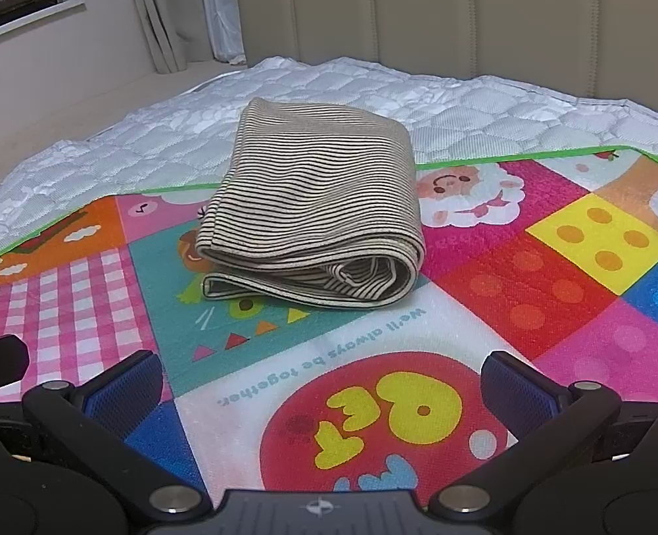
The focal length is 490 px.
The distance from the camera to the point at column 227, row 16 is 147.8 cm.
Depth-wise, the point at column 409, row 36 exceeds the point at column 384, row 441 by 48.1 cm.
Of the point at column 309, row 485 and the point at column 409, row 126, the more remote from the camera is the point at column 409, row 126.
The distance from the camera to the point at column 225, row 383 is 28.9 cm.
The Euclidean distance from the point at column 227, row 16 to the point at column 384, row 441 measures 159.2 cm.
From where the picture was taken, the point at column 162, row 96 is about 134.0 cm away.
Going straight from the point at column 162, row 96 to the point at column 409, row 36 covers 89.0 cm.
